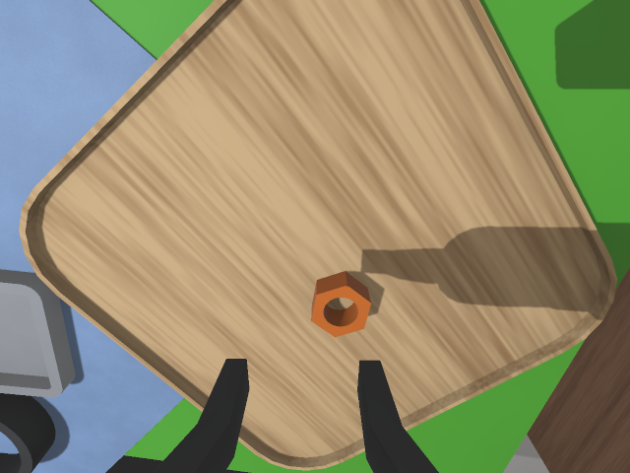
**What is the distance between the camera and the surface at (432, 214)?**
19.5 cm

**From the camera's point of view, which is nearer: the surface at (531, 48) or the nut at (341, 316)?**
The surface at (531, 48)

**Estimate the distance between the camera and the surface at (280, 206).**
19.5 cm

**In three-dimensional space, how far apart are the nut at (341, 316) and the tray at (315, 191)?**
8.0 cm

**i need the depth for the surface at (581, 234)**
19.9 cm

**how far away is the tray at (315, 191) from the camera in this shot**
19.1 cm

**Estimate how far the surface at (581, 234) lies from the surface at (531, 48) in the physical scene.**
10.6 cm

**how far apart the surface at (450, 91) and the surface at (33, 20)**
20.2 cm

